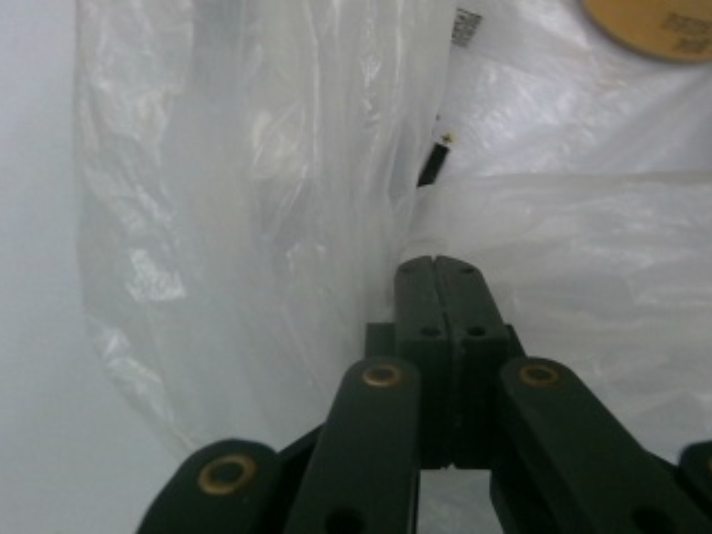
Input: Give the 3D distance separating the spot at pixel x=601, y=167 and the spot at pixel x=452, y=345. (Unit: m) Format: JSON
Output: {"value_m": 0.095}
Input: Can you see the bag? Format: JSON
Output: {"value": true}
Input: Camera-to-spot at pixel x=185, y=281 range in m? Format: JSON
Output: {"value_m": 0.120}
